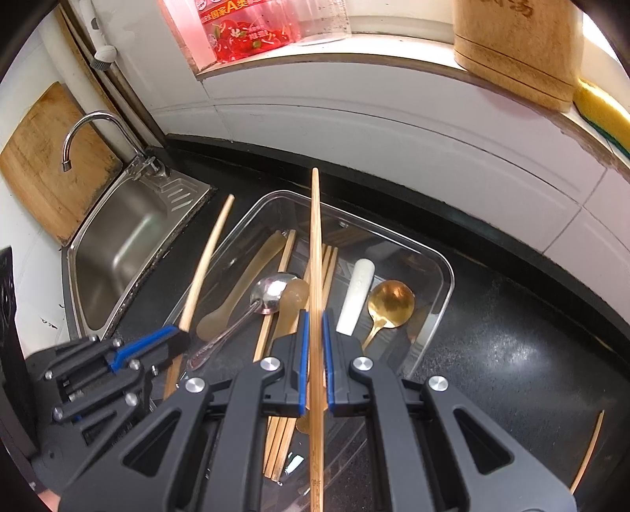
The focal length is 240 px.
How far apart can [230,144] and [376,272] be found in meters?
0.303

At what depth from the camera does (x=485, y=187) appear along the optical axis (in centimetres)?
15.9

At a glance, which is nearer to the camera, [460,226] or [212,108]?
[460,226]

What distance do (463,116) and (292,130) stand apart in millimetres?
187

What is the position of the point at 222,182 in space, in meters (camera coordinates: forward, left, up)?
(0.358, 0.152, 0.122)

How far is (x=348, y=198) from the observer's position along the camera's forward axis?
10.68 inches

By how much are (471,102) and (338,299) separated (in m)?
0.199

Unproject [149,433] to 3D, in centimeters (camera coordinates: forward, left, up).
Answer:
(4.1, 4.6, -4.9)

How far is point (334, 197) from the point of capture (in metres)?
0.284

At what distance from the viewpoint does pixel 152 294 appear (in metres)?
0.284

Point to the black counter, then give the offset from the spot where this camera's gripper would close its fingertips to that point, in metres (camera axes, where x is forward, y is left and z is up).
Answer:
(512, 354), offset (0.030, -0.184, -0.055)

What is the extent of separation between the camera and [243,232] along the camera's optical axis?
23.9 centimetres

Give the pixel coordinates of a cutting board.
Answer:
[43,157]

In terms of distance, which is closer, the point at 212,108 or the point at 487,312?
the point at 487,312

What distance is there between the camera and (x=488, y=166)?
0.142 m

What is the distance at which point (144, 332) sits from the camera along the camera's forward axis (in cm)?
25.7

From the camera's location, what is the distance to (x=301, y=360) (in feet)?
0.276

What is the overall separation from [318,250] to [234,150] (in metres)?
0.284

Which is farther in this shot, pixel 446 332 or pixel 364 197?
pixel 364 197

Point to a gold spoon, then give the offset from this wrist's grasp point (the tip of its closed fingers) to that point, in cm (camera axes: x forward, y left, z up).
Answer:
(391, 303), offset (6.9, -6.3, -0.2)

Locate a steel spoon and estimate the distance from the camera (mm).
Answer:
(272,291), 231 mm
